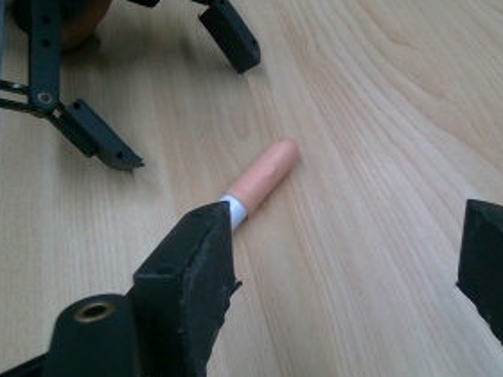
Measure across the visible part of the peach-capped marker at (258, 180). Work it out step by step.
Actual size ≈ 1.6 cm
Endpoints: (247, 169), (270, 192)
Apparent size = √((270 - 247)² + (192 - 169)²) = 33 px
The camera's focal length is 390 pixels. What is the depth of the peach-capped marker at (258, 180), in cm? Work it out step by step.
Distance from the camera = focal length · actual size / apparent size = 390 · 1.6 / 33 = 18.9 cm
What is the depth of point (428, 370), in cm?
16.3
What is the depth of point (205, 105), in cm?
23.0
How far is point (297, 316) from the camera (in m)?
0.17
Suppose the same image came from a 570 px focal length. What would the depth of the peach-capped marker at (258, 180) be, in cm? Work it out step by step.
Distance from the camera = focal length · actual size / apparent size = 570 · 1.6 / 33 = 27.6 cm
